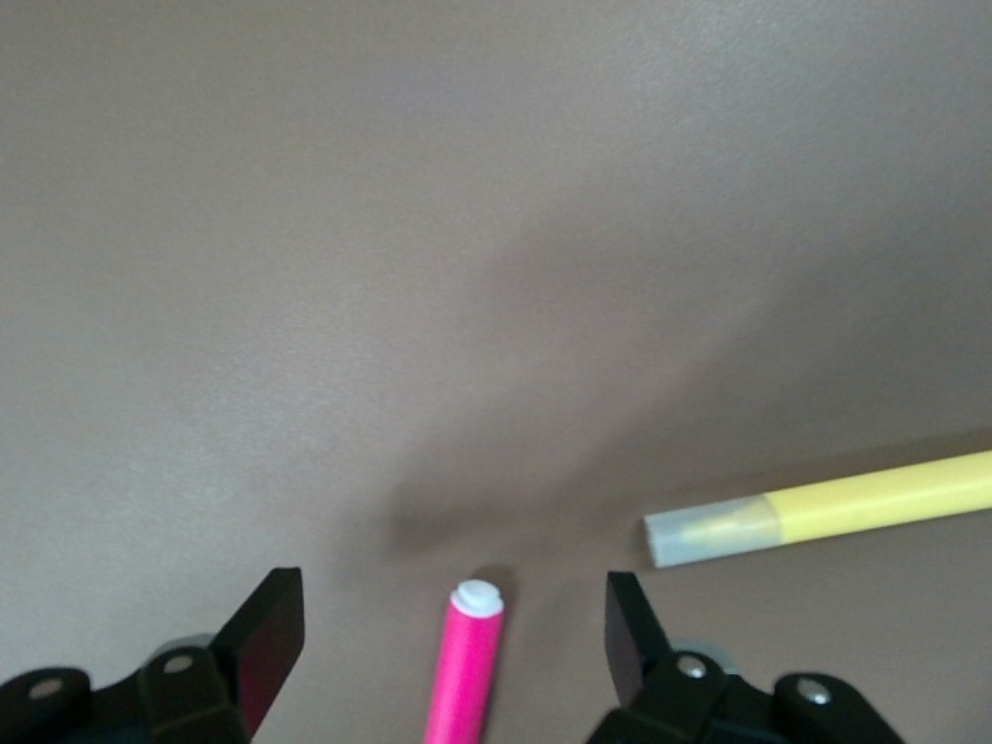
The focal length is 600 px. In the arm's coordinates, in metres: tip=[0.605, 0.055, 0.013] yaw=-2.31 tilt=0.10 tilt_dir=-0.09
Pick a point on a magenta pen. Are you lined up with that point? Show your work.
Magenta pen: pixel (468, 665)
Going straight down, the gripper lands at: (468, 565)
Gap right in the picture ~ 0.001 m
Gap up in the picture ~ -0.026 m
Picture right, in the arm's axes = (cos(yaw), sin(yaw)) = (cos(-2.31), sin(-2.31)) = (-0.674, -0.739)
Picture up, in the arm's axes = (-sin(yaw), cos(yaw)) = (0.739, -0.674)
Move = gap right * picture right + gap up * picture up = 0.001 * (-0.674, -0.739) + (-0.026) * (0.739, -0.674) = (-0.020, 0.017) m
Target = tip + move = (0.605, 0.055) + (-0.020, 0.017) = (0.585, 0.072) m
Distance to move = sqrt((-0.020)**2 + 0.017**2) = 0.026 m
Lined up (within 0.02 m)? 0.026 >= 0.02, so no
